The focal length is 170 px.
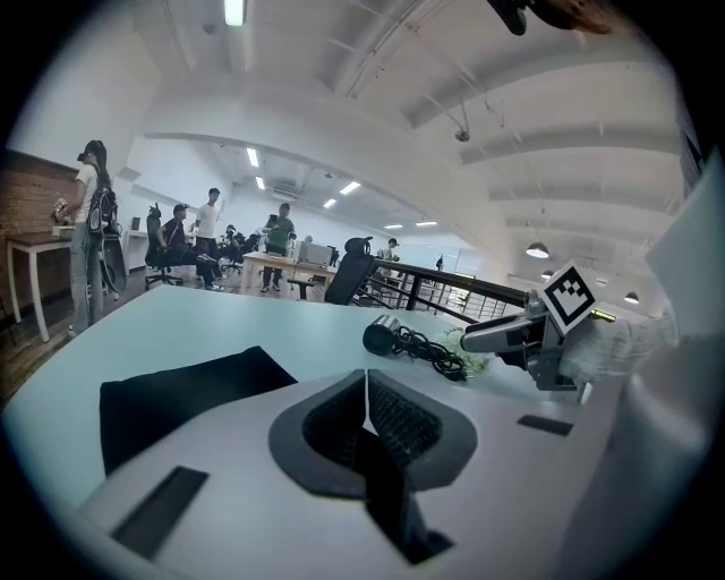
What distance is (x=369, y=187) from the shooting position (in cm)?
246.4

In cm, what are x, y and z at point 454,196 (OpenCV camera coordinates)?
(194.3, -196.4, 312.6)

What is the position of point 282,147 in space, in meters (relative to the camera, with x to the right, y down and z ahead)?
(-1.023, -1.790, 1.683)

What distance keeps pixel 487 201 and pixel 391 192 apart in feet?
10.57

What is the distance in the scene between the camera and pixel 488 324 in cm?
24.1

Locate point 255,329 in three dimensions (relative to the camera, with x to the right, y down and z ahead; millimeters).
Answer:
(-236, 89, 332)

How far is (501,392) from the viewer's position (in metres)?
0.28

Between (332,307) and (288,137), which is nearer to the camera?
(332,307)

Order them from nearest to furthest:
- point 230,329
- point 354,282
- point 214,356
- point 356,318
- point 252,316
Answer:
point 214,356 < point 230,329 < point 252,316 < point 356,318 < point 354,282

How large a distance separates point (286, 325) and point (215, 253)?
3.38 meters

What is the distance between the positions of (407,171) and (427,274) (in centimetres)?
233.1

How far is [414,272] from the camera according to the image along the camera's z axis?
130.7 centimetres

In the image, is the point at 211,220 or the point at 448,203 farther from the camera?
the point at 448,203

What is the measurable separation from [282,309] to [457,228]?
154.97 inches

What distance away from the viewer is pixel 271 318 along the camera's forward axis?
40.1 cm

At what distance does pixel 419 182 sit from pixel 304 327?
321.4 cm

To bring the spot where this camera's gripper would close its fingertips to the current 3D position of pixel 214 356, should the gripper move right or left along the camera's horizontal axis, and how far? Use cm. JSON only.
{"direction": "left", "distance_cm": 24.4}

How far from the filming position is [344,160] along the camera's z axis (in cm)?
205.7

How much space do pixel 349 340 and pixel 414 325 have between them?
0.34 m

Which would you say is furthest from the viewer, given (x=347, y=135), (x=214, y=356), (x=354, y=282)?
(x=347, y=135)

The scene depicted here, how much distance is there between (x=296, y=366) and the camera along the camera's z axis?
26.1cm

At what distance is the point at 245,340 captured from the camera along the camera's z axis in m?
0.28

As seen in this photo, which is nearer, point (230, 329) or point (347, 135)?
point (230, 329)

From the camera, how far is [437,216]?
9.950ft

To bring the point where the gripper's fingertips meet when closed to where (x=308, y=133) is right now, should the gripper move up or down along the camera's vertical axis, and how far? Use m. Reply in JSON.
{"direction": "up", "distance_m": 2.134}

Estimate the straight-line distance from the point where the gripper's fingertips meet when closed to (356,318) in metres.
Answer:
0.46

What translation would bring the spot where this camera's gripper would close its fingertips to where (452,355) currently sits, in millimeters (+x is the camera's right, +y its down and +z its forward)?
(191, 96, 233)
